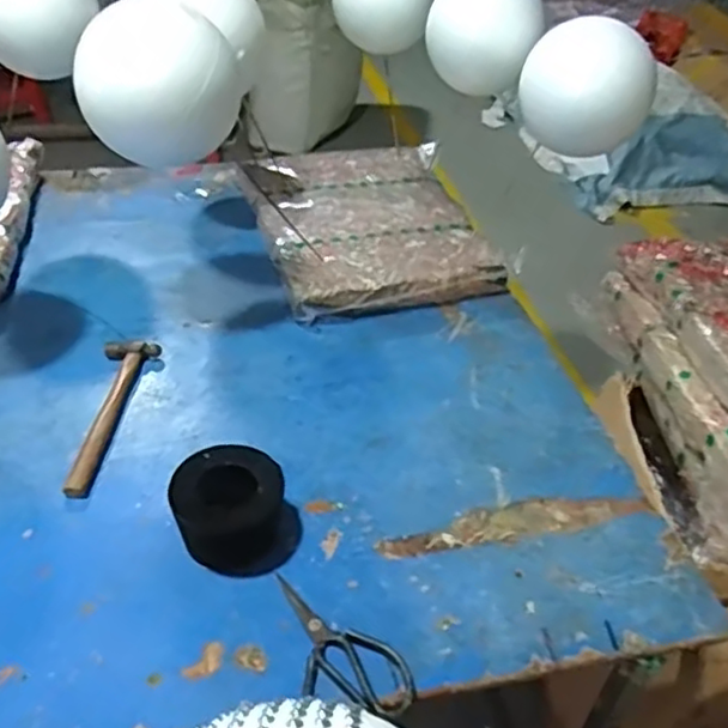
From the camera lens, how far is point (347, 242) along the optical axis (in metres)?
1.268

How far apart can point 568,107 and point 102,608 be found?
3.124 ft

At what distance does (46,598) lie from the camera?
2.519ft

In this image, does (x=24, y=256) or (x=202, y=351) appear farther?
(x=24, y=256)

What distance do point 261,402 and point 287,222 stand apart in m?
0.414

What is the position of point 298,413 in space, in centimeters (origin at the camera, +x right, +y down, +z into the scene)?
(-8.8, 6.7, 101.2)

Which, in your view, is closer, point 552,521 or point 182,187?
point 552,521

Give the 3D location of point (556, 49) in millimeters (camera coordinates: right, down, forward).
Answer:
(294, -480, 1150)

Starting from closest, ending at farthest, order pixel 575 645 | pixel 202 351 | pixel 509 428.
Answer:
pixel 575 645, pixel 509 428, pixel 202 351

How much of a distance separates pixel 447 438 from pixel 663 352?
13.32 inches

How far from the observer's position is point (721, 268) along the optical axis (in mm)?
1097

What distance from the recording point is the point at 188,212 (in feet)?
4.776

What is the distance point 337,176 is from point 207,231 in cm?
27.6

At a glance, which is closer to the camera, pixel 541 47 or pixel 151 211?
pixel 541 47

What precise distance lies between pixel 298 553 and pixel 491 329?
1.726ft

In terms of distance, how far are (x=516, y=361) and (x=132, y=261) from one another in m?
0.701

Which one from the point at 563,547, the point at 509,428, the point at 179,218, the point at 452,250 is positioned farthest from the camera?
the point at 179,218

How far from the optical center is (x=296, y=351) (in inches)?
43.89

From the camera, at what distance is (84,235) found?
1.382 m

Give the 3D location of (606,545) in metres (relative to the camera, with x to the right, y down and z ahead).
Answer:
(0.271, 0.203, 0.842)

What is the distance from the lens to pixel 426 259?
1242mm

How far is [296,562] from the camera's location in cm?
80.6

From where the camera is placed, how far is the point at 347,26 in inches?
59.36
